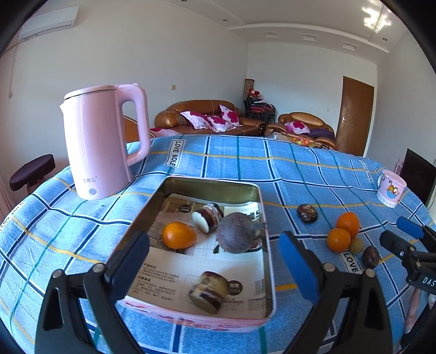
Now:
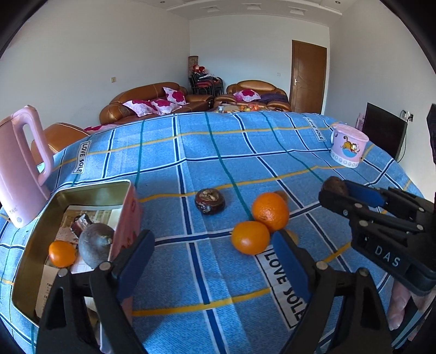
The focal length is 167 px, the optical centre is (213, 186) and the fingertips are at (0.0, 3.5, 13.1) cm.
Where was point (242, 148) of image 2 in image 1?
[318, 179]
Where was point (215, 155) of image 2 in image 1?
[301, 180]
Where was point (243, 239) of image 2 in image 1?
[336, 240]
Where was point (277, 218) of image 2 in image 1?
[354, 229]
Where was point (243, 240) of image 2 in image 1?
[336, 240]
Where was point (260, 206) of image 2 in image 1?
[344, 220]
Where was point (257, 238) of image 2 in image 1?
[345, 239]
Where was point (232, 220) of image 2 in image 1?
[322, 229]
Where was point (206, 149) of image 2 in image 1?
[294, 174]
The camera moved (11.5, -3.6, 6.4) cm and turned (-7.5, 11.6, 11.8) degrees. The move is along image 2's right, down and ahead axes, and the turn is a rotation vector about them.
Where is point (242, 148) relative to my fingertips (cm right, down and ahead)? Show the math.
In image 1: (318, 179)
Lens distortion: too large to triangulate
Depth by eye: about 33.9 cm
Right of the camera: about 6.2 cm
Down from the camera: about -7.8 cm
From the fingertips = (right, down, depth) - fingertips = (6.2, -7.8, 33.9) - (0.0, 3.5, 13.1) = (6.2, -11.3, 20.8) cm
If I closed now, would that point be between the fingertips? no
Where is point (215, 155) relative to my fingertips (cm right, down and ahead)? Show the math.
In image 1: (301, 180)
Lens distortion: too large to triangulate
Depth by eye: about 31.2 cm
Right of the camera = (x - centre x) * depth / focal length = (215 - 213) * 31.2 / 167 = 0.4 cm
Down from the camera = (y - centre y) * depth / focal length = (155 - 186) * 31.2 / 167 = -5.8 cm
From the fingertips = (right, down, depth) - fingertips = (0.4, -5.8, 31.2) - (0.0, 3.5, 13.1) = (0.4, -9.3, 18.1) cm
If I closed now, would that point be between the fingertips? no
